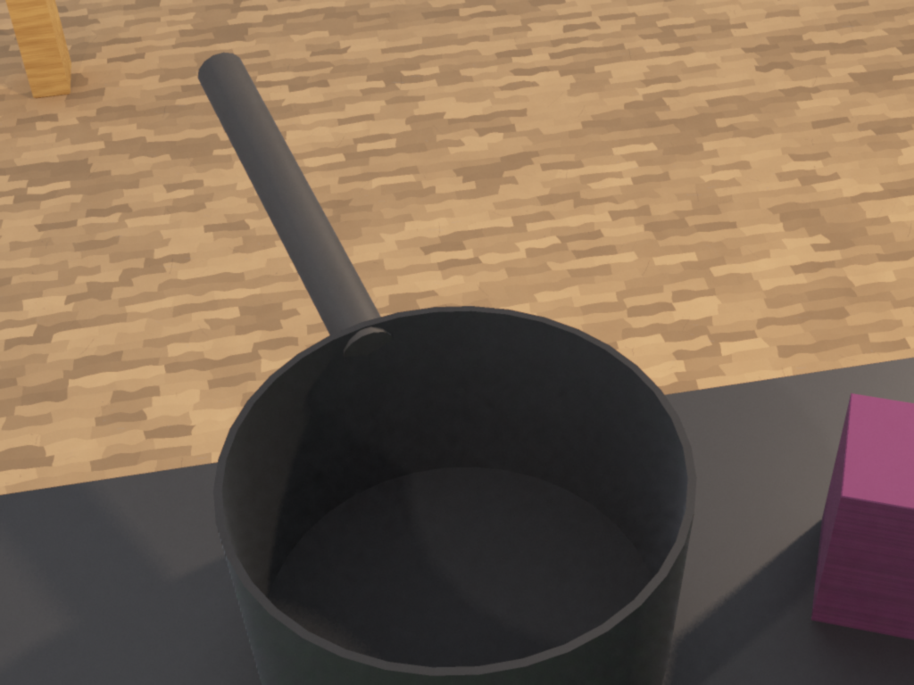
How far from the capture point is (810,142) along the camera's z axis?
2.141 meters

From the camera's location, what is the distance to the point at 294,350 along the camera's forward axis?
185.5 cm

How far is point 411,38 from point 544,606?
1.913 meters

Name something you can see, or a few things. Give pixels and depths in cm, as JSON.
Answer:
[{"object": "pot", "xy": [442, 480], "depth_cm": 62.1}]

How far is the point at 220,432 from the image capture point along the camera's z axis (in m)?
1.757

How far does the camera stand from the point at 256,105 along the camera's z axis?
2.070ft

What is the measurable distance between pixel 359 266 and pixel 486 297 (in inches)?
7.42

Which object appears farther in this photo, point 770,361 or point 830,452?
point 770,361

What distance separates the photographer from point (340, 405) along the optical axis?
57.9 centimetres

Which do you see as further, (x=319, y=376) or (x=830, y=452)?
(x=830, y=452)

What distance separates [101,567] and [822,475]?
31.1 centimetres

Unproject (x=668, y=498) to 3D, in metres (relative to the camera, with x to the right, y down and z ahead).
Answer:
(0.080, 0.059, 0.538)

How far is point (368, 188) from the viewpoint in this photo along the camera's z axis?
2.095m

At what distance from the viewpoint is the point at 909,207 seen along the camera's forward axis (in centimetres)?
202.4

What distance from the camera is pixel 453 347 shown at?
1.895 feet

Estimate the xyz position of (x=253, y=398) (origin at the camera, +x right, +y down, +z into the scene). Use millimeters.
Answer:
(-76, 21, 534)

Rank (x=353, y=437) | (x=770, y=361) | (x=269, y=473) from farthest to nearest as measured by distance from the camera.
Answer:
1. (x=770, y=361)
2. (x=353, y=437)
3. (x=269, y=473)

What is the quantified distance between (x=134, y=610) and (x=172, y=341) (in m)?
1.321
